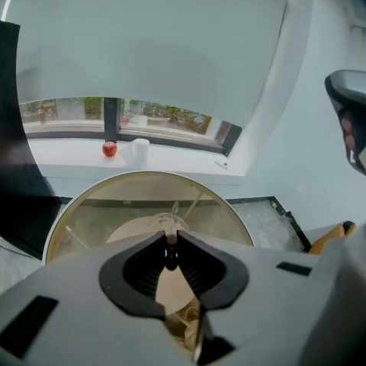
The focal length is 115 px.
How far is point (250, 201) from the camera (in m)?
1.144
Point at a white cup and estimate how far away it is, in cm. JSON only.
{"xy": [139, 149], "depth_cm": 56.6}
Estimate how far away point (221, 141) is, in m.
0.963
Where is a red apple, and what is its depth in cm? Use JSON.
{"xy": [108, 149], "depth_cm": 54.4}
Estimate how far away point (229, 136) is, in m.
0.875
